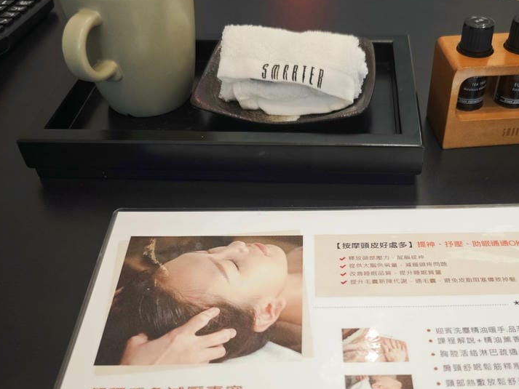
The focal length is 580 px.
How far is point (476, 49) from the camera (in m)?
0.39
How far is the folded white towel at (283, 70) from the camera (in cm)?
42.9
